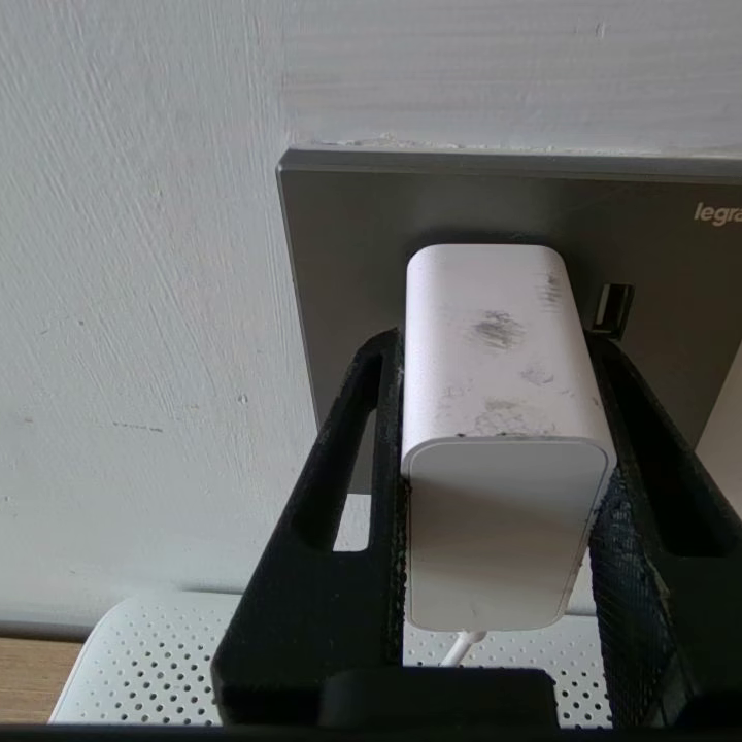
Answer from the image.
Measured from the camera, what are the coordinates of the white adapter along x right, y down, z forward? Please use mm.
[10, 11, 90]

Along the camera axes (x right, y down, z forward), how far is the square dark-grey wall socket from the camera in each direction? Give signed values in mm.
[38, -25, 109]

